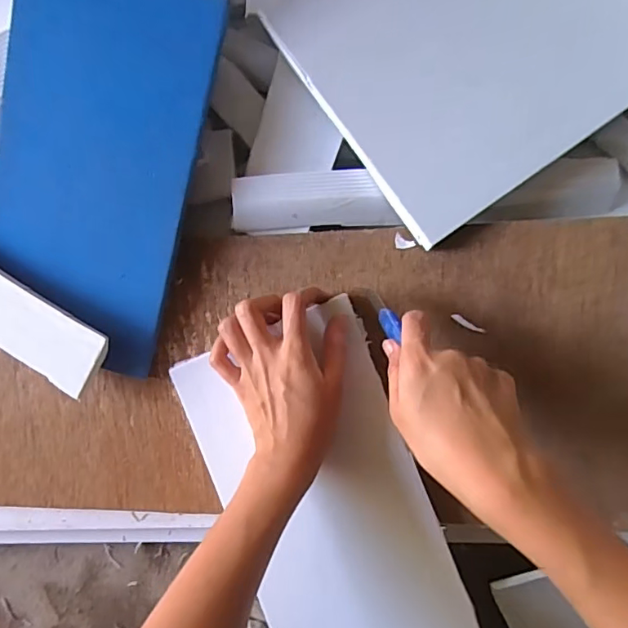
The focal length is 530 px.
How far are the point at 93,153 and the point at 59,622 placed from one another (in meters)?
0.460

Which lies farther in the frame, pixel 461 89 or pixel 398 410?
pixel 461 89

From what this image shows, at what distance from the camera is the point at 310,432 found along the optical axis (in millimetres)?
361

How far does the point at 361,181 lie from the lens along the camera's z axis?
0.417m

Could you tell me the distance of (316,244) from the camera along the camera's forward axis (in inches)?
16.64

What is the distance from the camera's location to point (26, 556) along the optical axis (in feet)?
1.645

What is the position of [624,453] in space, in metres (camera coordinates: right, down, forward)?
(0.220, 0.101, 0.397)

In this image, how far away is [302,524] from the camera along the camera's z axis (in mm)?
405

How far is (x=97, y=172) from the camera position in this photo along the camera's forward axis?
0.402 meters

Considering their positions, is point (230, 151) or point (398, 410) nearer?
point (398, 410)

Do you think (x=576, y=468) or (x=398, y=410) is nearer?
(x=398, y=410)

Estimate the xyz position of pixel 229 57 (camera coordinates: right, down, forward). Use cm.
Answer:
(-7.1, -20.9, 45.1)

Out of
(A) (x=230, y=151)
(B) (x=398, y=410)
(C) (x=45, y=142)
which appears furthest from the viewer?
(A) (x=230, y=151)

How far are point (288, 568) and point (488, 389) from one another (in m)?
0.214

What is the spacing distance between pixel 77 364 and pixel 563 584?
0.344 metres

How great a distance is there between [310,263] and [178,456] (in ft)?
0.625

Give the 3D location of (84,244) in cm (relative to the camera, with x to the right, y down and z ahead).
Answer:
(-18.1, -5.4, 40.5)

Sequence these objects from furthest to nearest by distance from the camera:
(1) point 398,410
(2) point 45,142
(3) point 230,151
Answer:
(3) point 230,151 > (2) point 45,142 > (1) point 398,410

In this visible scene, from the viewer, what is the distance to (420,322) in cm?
35.4

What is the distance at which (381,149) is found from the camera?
1.360ft

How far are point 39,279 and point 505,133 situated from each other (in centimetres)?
37.1

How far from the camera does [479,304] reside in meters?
0.411

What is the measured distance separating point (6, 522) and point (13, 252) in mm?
240
